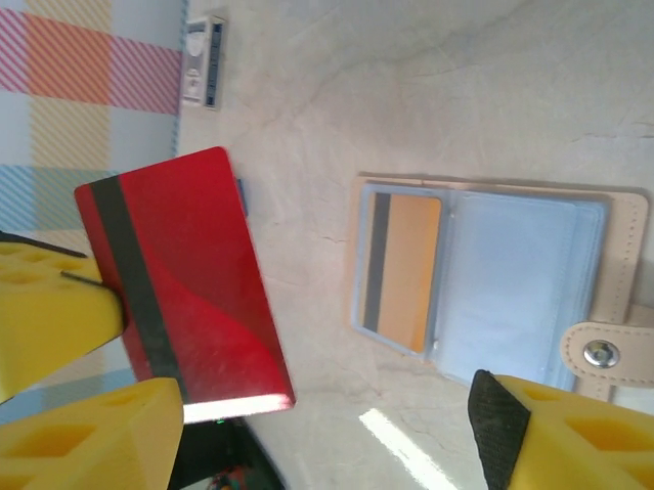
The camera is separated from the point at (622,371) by 13.4 cm.
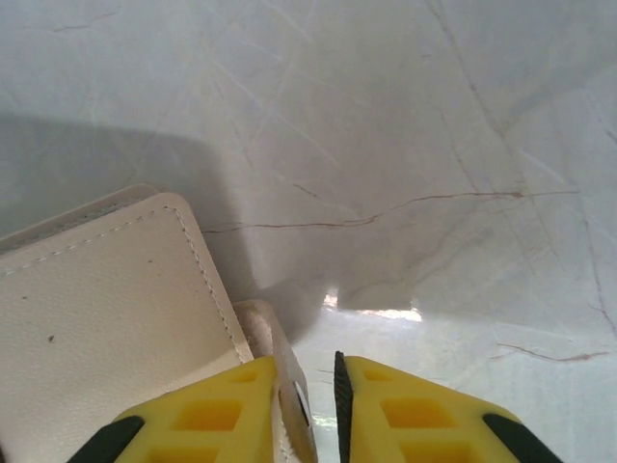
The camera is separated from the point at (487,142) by 9.0 cm.
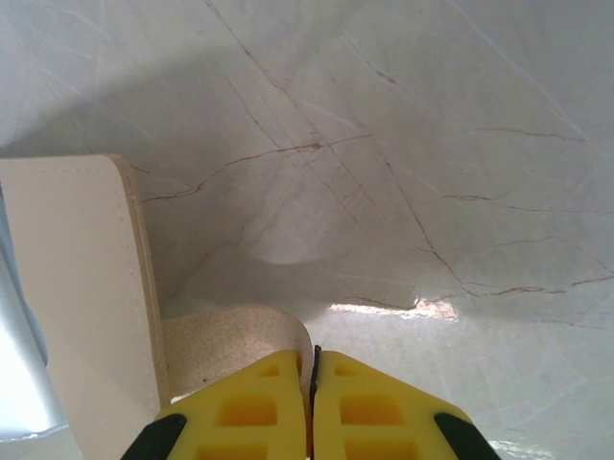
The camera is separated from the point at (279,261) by 11.1 cm.
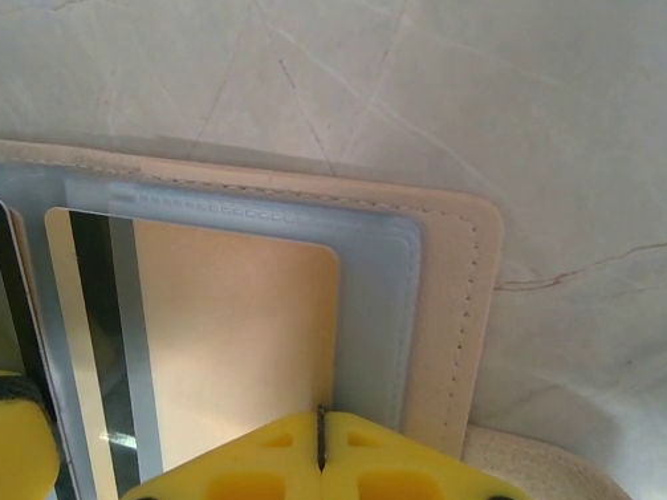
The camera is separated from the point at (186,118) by 8.4 cm.
